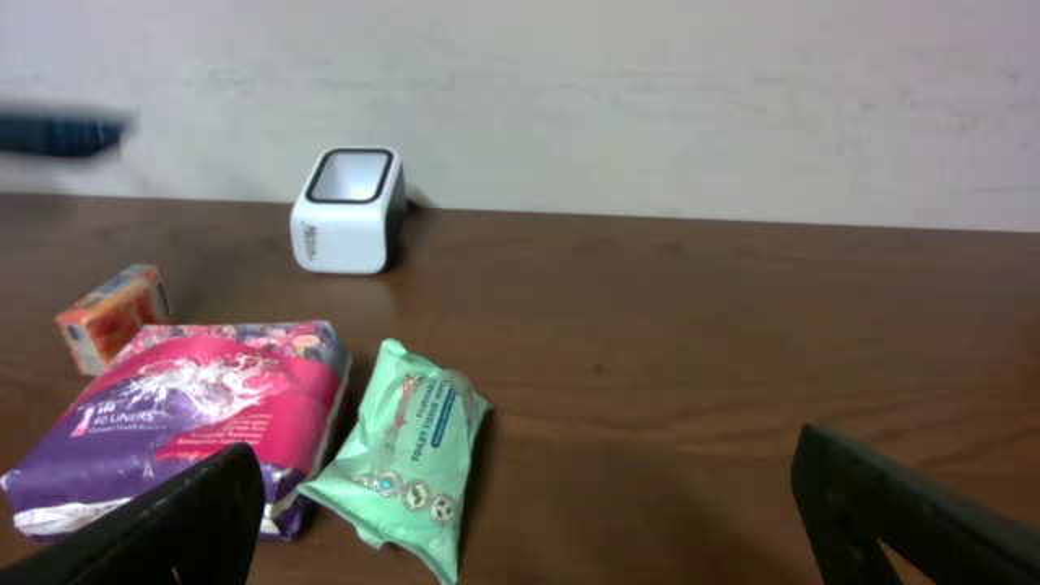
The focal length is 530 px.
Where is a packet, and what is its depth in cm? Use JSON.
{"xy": [392, 481], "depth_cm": 24.3}
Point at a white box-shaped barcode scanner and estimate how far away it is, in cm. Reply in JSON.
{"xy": [351, 203], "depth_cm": 46.3}
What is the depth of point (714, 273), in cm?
47.4
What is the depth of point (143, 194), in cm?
65.2
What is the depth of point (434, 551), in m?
0.24
